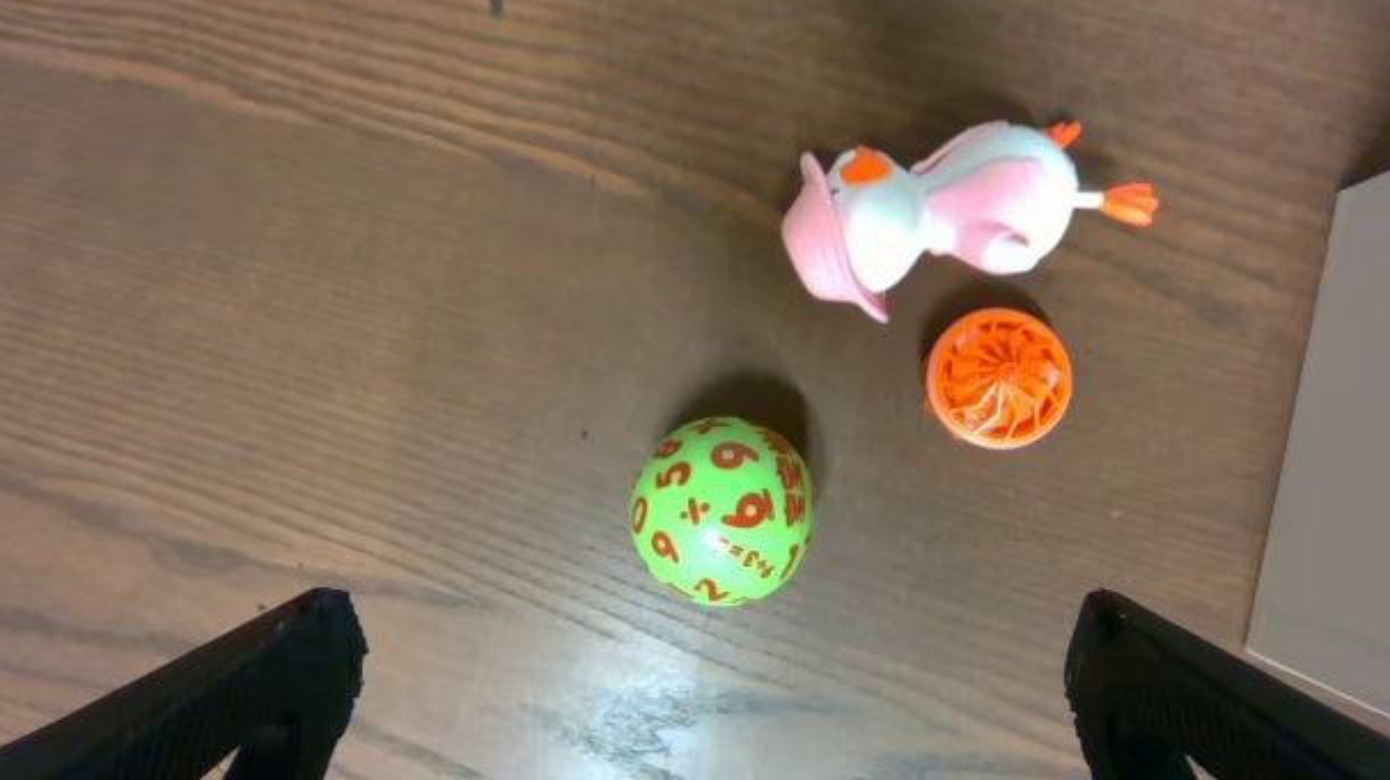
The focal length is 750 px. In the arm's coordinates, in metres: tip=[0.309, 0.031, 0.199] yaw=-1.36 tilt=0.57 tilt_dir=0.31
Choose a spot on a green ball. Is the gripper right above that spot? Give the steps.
Green ball: at (723, 508)
Going straight down, the gripper lands at: (724, 524)
Error right in the picture ≈ 0.000 m
Error up in the picture ≈ 0.005 m
Picture right, in the arm's axes = (cos(yaw), sin(yaw)) = (cos(-1.36), sin(-1.36)) = (0.209, -0.978)
Picture up, in the arm's axes = (-sin(yaw), cos(yaw)) = (0.978, 0.209)
Move = error right · picture right + error up · picture up = 0.000 · (0.209, -0.978) + 0.005 · (0.978, 0.209) = (0.005, 0.001) m
New position = tip + move = (0.309, 0.031) + (0.005, 0.001) = (0.314, 0.032) m
Length of the move = √(0.005² + 0.001²) = 0.005 m
Lined up (within 0.02 m)? 0.005 < 0.02, so yes
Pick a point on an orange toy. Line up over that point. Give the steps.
Orange toy: at (998, 370)
Going straight down, the gripper lands at: (724, 524)
Error right in the picture ≈ 0.100 m
Error up in the picture ≈ 0.054 m
Picture right, in the arm's axes = (cos(yaw), sin(yaw)) = (cos(-1.36), sin(-1.36)) = (0.209, -0.978)
Picture up, in the arm's axes = (-sin(yaw), cos(yaw)) = (0.978, 0.209)
Move = error right · picture right + error up · picture up = 0.100 · (0.209, -0.978) + 0.054 · (0.978, 0.209) = (0.074, -0.087) m
New position = tip + move = (0.309, 0.031) + (0.074, -0.087) = (0.383, -0.056) m
Length of the move = √(0.074² + (-0.087)²) = 0.114 m
Lined up to begin with (within 0.02 m)? 0.114 ≥ 0.02, so no
